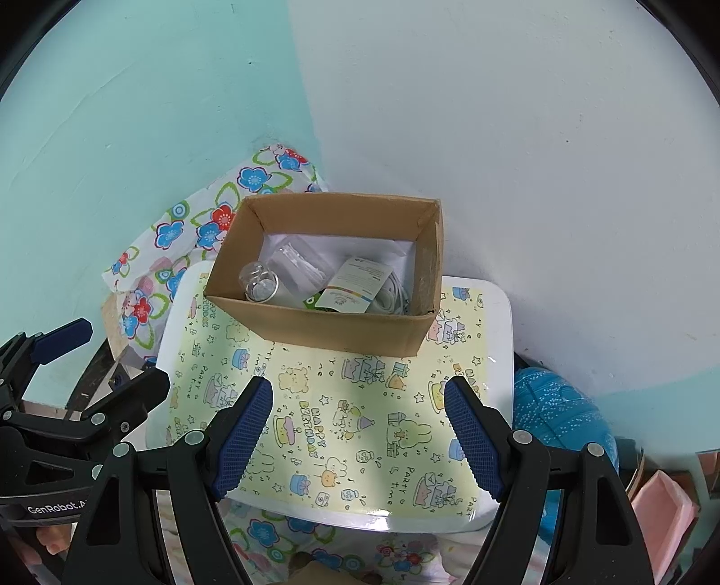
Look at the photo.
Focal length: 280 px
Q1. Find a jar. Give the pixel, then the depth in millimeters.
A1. (261, 281), 313 mm

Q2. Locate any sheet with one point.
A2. (360, 405)

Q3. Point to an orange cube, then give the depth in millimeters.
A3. I can't see the orange cube here.

